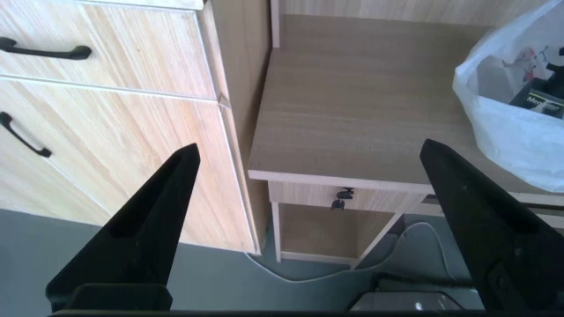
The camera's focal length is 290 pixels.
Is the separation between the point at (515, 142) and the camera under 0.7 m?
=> yep
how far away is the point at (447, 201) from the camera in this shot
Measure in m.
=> ~0.106 m
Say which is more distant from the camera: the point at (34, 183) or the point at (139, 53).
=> the point at (34, 183)
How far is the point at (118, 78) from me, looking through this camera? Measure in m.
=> ~0.401 m
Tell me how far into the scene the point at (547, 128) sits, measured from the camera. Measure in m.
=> ~0.396 m
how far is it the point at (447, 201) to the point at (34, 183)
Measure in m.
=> ~1.073 m
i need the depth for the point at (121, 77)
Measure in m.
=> ~0.398 m
